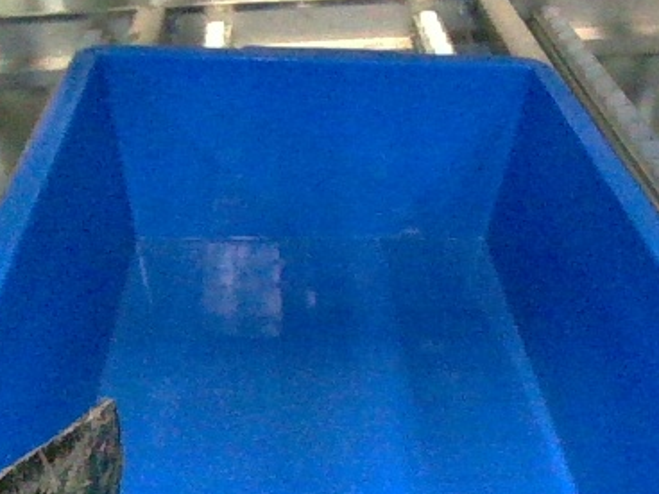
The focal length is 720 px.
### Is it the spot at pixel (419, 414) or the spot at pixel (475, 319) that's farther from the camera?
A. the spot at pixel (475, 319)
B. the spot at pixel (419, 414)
A.

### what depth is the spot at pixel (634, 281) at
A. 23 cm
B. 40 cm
B.

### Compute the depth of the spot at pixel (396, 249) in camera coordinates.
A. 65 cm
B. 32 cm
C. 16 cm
A.

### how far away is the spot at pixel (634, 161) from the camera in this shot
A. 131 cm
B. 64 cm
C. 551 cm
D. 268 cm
B.

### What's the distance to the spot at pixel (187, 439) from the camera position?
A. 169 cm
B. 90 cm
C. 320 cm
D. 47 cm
D.

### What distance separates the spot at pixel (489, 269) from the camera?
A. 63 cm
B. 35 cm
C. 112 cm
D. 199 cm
A.

